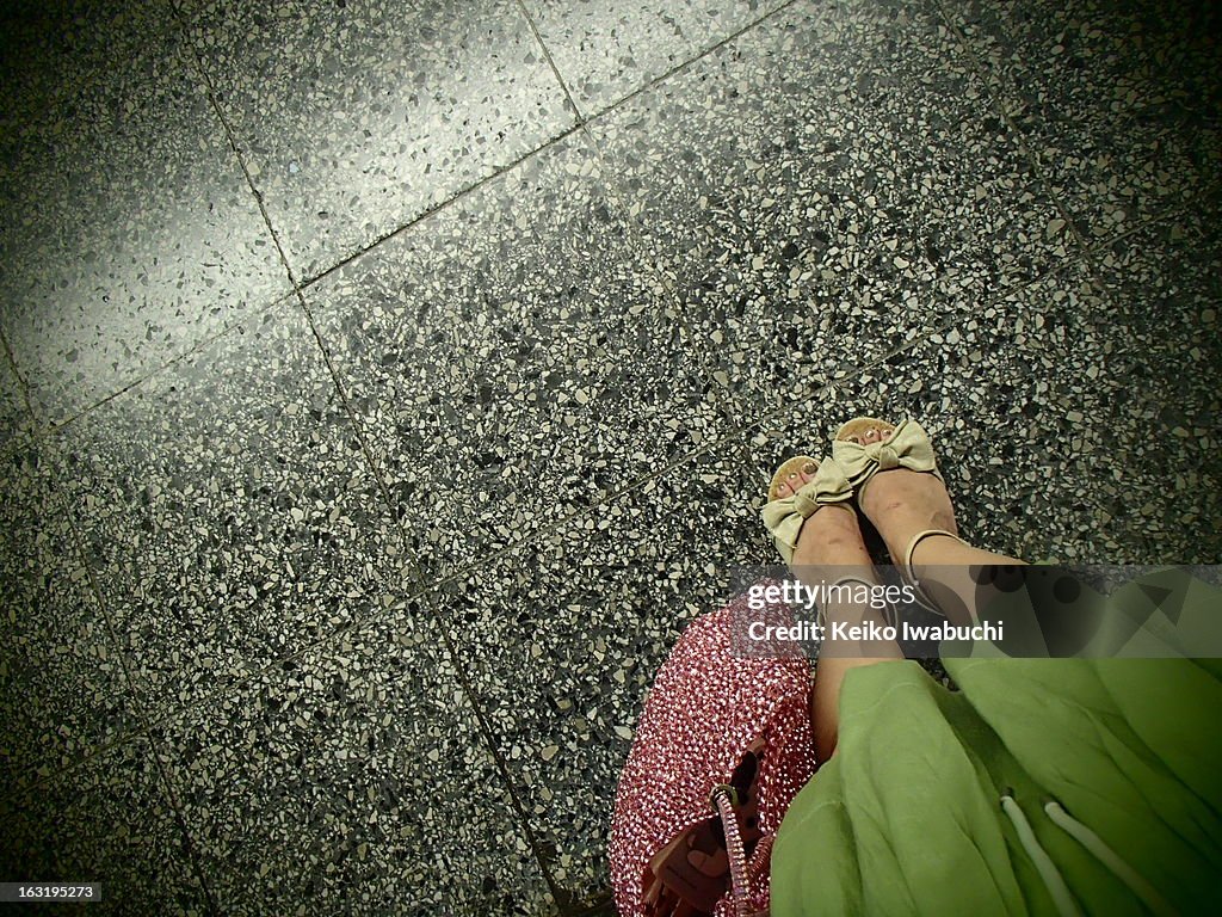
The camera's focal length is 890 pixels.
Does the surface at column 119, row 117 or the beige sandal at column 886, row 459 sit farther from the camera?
the surface at column 119, row 117
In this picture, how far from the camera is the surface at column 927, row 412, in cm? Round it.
around 86 cm
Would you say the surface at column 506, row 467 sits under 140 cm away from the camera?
yes
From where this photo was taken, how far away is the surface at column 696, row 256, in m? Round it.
around 0.89 m
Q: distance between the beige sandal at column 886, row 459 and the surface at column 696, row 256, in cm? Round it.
around 27 cm
